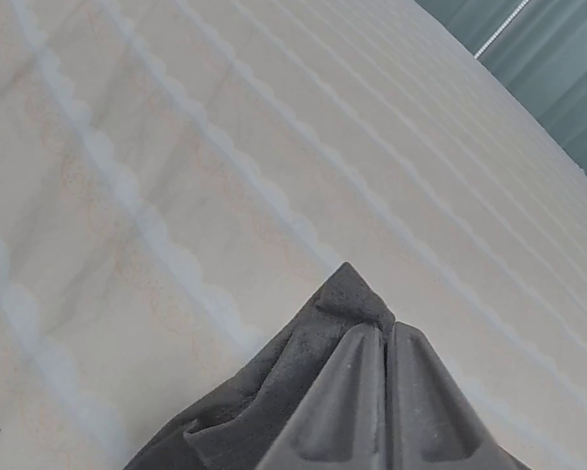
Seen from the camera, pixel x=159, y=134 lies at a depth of 21.4 cm.
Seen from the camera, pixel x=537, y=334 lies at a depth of 27.7 cm.
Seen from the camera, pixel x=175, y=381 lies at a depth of 15.5 cm.
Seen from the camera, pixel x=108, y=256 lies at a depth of 16.7 cm.
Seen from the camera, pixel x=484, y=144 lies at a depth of 46.7 cm.
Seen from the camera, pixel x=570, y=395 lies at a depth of 25.0 cm.
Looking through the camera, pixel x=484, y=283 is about 28.3 cm away.
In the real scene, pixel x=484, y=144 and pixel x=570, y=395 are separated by 38.4 cm, point to point.
